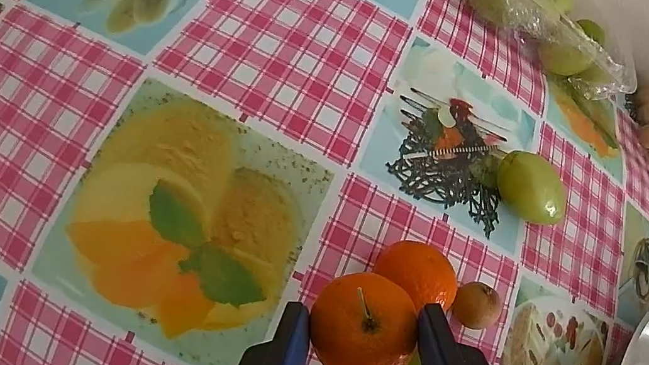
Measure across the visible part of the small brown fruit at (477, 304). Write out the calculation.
Real size: about 2.4 cm
Opposite edges: (469, 328), (485, 284)
Size in pixels = sqrt((485 - 469)^2 + (328 - 284)^2) = 47 px
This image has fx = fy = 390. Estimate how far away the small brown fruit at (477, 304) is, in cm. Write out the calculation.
Distance = focal length * real size / size in pixels = 390 * 2.4 / 47 = 19.9 cm
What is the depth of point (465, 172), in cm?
23.7
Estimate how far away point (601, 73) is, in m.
0.266
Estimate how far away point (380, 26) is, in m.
0.242
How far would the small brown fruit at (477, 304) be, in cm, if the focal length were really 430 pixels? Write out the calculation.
Distance = focal length * real size / size in pixels = 430 * 2.4 / 47 = 22.0 cm
